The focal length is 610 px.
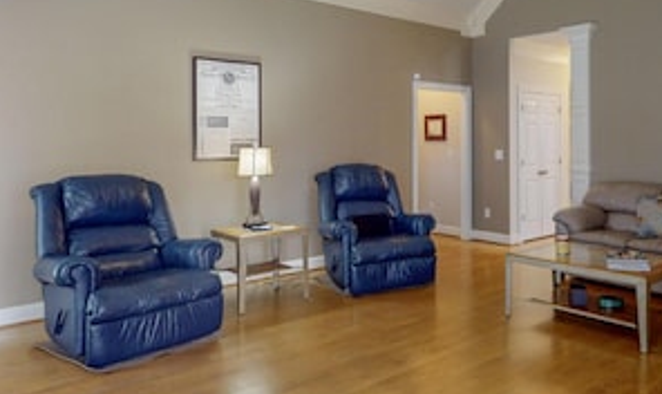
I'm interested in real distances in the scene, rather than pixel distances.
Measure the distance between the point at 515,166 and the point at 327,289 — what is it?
125 inches

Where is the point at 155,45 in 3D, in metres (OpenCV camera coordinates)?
(-1.43, -1.27, 5.18)

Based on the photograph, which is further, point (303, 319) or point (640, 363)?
point (303, 319)

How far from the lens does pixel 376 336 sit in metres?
4.22

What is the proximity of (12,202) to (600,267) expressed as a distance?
13.6 feet

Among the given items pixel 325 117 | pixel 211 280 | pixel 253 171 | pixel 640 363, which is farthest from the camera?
pixel 325 117

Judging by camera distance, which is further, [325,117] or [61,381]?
[325,117]

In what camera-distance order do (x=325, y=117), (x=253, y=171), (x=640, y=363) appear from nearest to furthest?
(x=640, y=363), (x=253, y=171), (x=325, y=117)

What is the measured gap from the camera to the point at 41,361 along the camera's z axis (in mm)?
4037

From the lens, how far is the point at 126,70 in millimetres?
5056

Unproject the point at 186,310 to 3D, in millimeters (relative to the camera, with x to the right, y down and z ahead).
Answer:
(-877, 695, 4067)

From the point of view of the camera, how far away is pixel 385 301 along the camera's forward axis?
5.11 m

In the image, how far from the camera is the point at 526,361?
3.64 meters

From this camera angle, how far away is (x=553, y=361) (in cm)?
361

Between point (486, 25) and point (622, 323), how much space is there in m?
4.70

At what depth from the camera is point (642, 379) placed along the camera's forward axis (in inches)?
130

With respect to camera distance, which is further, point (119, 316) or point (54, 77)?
point (54, 77)

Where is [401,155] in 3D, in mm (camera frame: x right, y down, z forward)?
(845, -489, 6922)

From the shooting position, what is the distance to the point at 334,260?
545 cm

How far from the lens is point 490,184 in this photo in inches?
297

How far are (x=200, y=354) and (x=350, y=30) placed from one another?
3.77 m

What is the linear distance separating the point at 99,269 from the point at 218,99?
2099mm

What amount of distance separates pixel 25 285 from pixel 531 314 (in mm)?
3729
